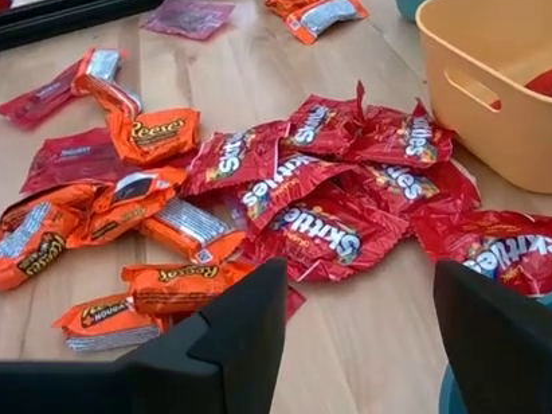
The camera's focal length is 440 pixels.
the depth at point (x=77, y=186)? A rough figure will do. ~32 cm.
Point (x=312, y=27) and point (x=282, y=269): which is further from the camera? Point (x=312, y=27).
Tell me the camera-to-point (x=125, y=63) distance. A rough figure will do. ~47 cm.
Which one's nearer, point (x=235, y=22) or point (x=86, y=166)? Point (x=86, y=166).
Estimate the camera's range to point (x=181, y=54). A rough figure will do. ~46 cm.
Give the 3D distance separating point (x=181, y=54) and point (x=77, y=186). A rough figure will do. ~21 cm.
